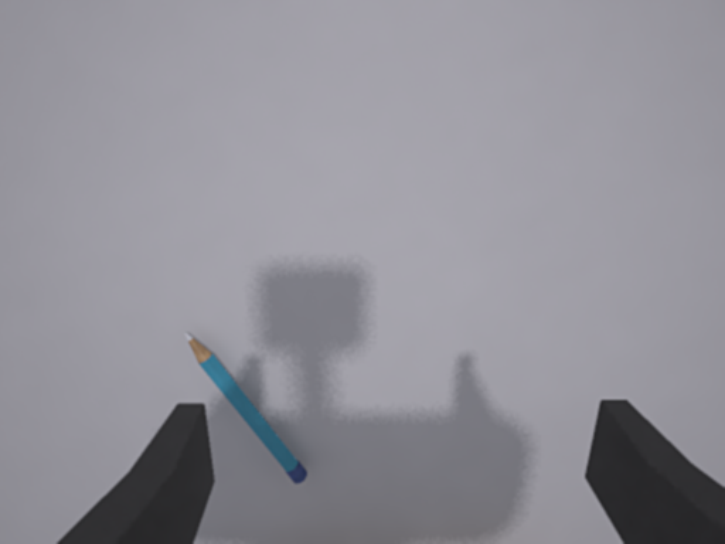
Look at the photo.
(1) Need the farther of the pencil at pixel (247, 411) and the surface at (414, 102) from the camera.
Solution: pencil at pixel (247, 411)
(2) Need the farther of the surface at (630, 278) and the surface at (582, 99) from the camera.
Solution: surface at (630, 278)
(3) Need the farther of the surface at (80, 235) and the surface at (377, 24) from the camera.
Solution: surface at (80, 235)
(4) How far back from the lens is the surface at (569, 135)? Report lengths in mm. Roughly is fine.
Solution: 175
(5) Quick sanity check: the surface at (451, 213) more than 110 mm out from the camera?
Solution: yep
